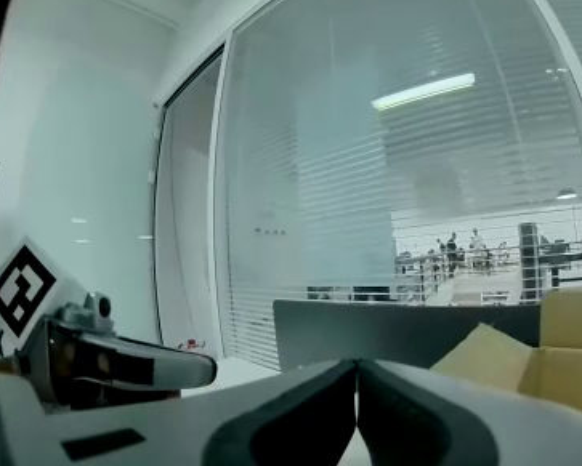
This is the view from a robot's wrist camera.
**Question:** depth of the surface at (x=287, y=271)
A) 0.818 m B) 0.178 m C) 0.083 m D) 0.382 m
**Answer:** A

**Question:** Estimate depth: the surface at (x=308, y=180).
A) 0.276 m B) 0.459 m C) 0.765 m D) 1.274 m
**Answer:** C

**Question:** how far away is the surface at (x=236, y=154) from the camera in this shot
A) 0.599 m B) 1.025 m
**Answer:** B

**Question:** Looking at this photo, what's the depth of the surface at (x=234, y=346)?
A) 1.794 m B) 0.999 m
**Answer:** B

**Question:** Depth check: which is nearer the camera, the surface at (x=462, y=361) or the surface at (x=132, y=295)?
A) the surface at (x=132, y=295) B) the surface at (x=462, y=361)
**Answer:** B

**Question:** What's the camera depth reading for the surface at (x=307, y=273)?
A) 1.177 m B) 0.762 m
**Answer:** B

